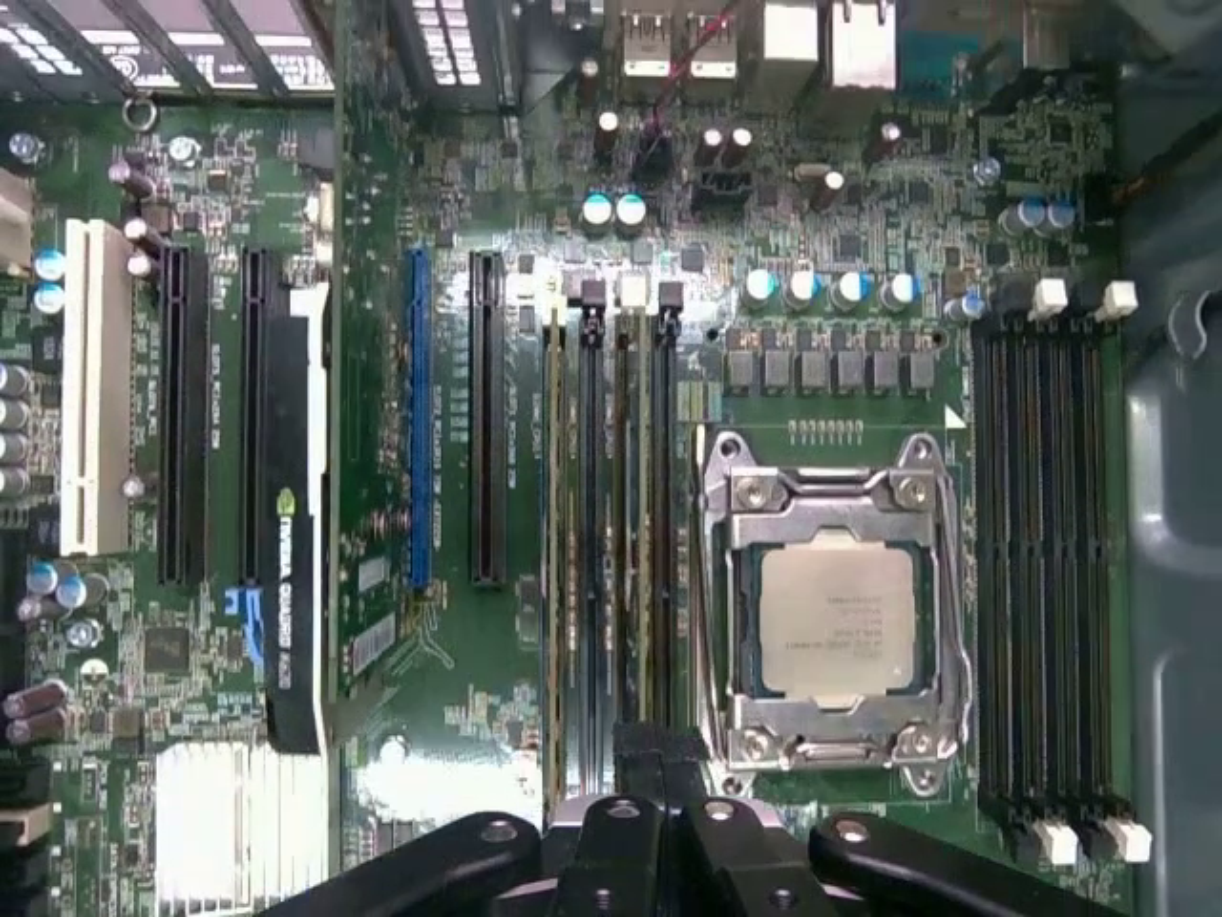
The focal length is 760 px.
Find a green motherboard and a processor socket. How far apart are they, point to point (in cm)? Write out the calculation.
Green motherboard: at (384, 230), depth ≈ 16.9 cm
Processor socket: at (841, 612), depth ≈ 20.7 cm
Difference in the image plane ≈ 14.7 cm
Depth difference = 20.7 − 16.9 = 3.8 cm
Total distance = √(difference in the image plane² + depth difference²) = √(14.7² + 3.8²) = 15.2 cm
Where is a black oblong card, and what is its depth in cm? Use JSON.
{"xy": [289, 518], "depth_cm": 13.9}
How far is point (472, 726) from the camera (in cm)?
20.7
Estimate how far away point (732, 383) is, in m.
0.208
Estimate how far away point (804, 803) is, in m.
0.212
